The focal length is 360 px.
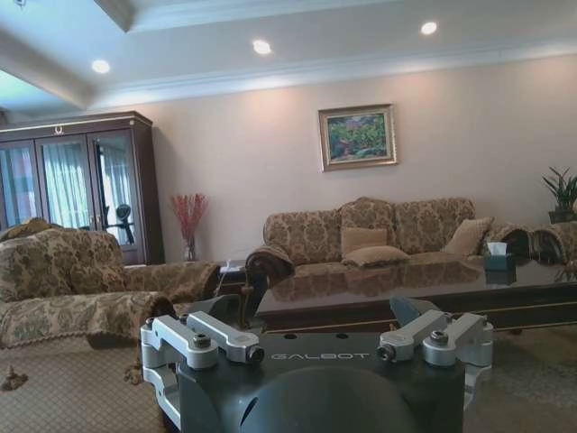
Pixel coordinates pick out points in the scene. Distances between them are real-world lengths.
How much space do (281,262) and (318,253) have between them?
2.039ft

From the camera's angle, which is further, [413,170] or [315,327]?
[413,170]

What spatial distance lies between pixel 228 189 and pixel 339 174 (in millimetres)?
1196

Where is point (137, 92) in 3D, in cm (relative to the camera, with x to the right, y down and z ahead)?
(-165.7, -140.2, 384.1)

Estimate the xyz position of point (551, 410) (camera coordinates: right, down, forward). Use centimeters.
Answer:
(111.6, 80.9, 150.5)

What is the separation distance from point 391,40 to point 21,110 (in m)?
3.900

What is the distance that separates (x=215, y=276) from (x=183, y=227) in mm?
1363

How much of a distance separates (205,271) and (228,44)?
2103mm

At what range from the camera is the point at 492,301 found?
1.632 meters

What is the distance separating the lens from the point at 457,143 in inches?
146.77

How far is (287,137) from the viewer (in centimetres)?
379.5

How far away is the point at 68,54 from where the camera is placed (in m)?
3.101

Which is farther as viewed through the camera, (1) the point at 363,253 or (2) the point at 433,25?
(2) the point at 433,25

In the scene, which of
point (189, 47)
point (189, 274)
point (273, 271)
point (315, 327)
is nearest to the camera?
point (315, 327)

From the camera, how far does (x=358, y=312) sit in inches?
64.90

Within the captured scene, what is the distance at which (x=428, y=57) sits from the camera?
3.722 metres

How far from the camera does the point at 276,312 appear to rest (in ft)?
5.371

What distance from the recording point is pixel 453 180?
373.2 centimetres

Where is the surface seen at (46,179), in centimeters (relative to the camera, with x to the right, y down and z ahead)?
(-242.0, -41.2, 350.2)

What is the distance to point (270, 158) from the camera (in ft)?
12.476

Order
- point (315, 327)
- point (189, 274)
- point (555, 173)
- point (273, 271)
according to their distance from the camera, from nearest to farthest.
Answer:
point (315, 327)
point (189, 274)
point (273, 271)
point (555, 173)

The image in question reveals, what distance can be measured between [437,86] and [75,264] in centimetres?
367.6
